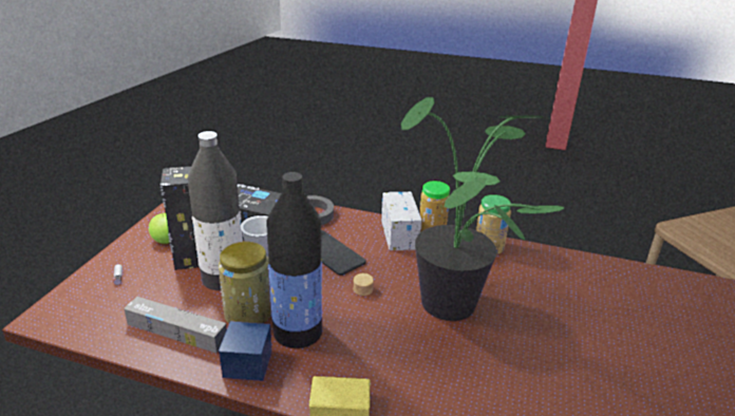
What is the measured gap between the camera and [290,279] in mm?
902

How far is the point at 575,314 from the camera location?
1084 millimetres

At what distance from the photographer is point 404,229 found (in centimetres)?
121.9

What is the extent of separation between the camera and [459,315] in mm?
1044

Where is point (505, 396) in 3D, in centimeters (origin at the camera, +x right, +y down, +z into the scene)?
(21.6, 29.7, 90.7)

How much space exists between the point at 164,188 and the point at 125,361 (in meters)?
0.318

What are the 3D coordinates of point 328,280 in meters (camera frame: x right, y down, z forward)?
(-0.078, 0.146, 1.145)

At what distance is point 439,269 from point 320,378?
0.271 meters

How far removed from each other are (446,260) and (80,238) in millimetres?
2090

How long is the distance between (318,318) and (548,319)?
43.1cm

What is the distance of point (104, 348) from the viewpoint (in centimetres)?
95.9

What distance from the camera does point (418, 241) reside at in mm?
1041

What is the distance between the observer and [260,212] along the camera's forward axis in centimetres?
120.3

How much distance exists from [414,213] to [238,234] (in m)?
0.385

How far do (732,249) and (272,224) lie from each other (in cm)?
155.2

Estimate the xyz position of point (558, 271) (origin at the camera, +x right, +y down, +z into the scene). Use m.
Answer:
(0.397, 0.133, 1.198)

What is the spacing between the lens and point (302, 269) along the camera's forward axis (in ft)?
2.940

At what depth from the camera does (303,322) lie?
3.119 feet

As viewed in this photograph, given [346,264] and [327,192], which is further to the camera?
[327,192]
